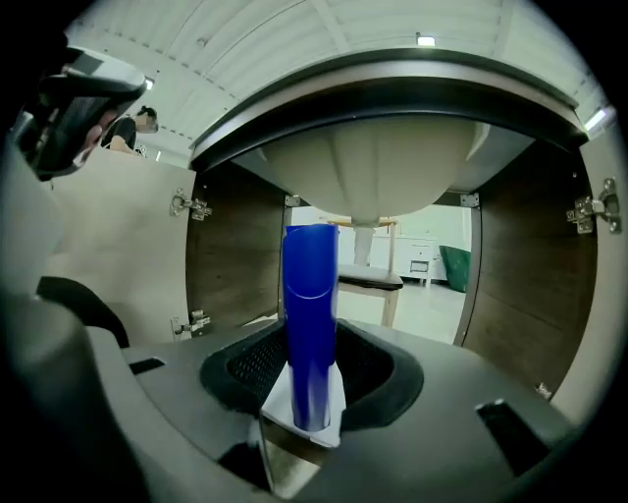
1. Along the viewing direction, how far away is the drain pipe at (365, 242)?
Approximately 32.0 cm.
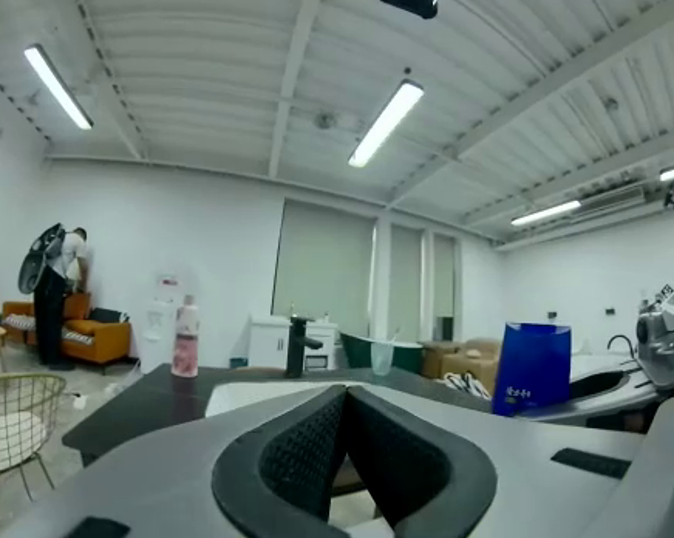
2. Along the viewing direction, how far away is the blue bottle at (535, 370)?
Approximately 12.0 cm.
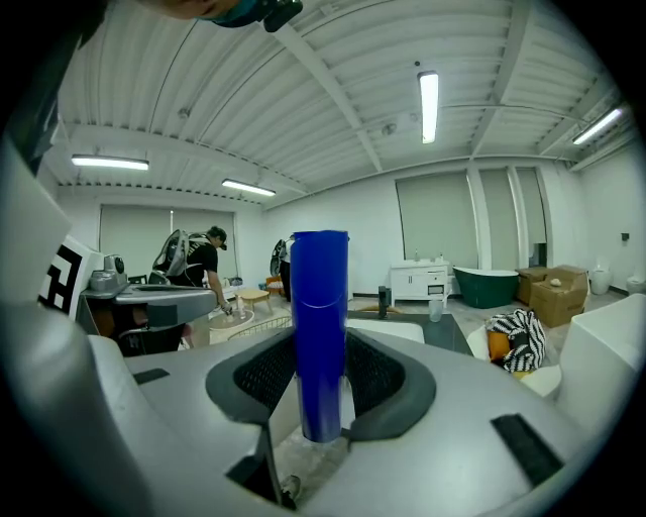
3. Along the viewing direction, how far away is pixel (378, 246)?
Approximately 310.8 cm.
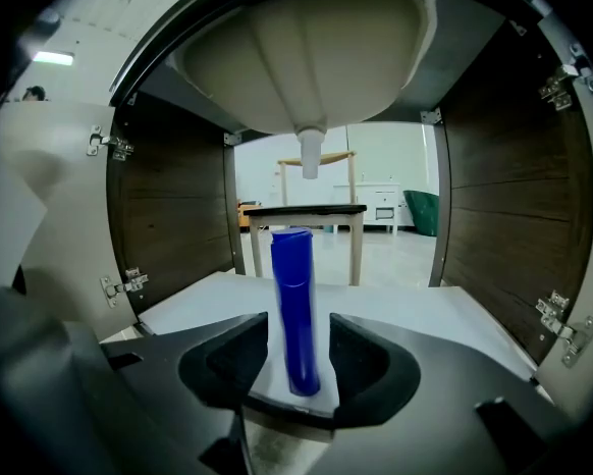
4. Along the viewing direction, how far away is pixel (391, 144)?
Approximately 221.6 cm.
